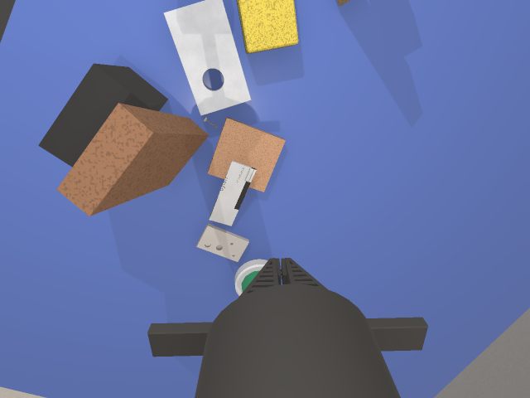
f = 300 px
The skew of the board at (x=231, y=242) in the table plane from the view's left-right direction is 29 deg.
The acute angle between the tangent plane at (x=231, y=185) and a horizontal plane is 10 deg.
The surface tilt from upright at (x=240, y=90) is 90 deg.
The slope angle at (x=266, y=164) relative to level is 0 deg.
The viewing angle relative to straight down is 24 deg.
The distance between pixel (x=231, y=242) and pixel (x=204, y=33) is 332 millimetres.
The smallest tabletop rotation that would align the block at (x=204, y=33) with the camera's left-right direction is 74 deg.
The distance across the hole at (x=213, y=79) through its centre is 30 millimetres.
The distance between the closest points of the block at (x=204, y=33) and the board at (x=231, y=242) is 187 millimetres.
